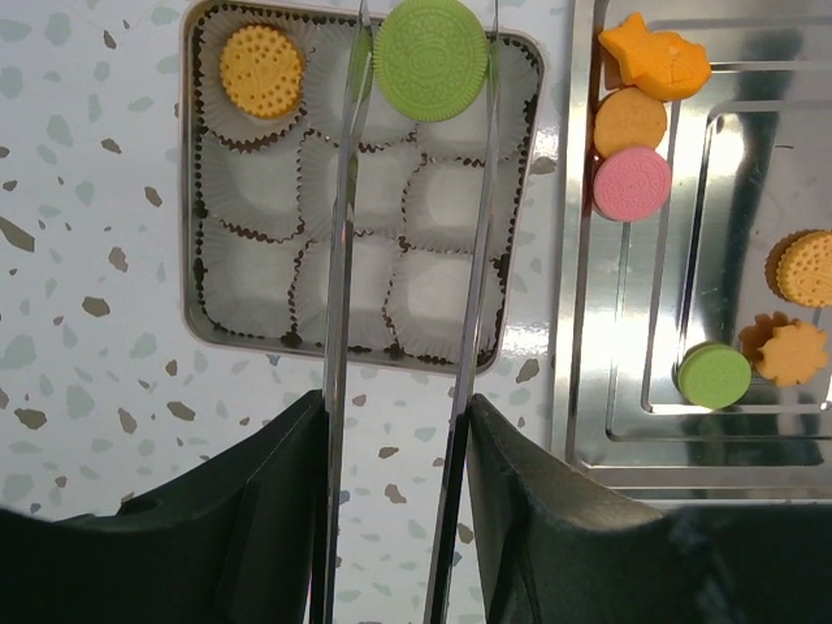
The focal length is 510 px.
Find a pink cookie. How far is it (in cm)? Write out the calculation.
Position in the image: (631, 189)
Endpoints: (594, 184), (670, 184)
Apparent size = 670 - 594 = 76 px
True size ~ 4.4 cm
Distance = focal length * true size / apparent size = 510 * 4.4 / 76 = 29.5 cm
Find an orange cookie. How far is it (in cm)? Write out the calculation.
Position in the image: (631, 120)
Endpoints: (594, 127), (665, 113)
Apparent size = sqrt((665 - 594)**2 + (127 - 113)**2) = 72 px
True size ~ 4.1 cm
Distance = focal length * true size / apparent size = 510 * 4.1 / 72 = 29.0 cm
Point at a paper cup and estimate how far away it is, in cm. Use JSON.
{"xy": [250, 273], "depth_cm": 32.6}
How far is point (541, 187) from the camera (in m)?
0.313
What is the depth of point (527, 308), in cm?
33.4
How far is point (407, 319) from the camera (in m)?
0.326
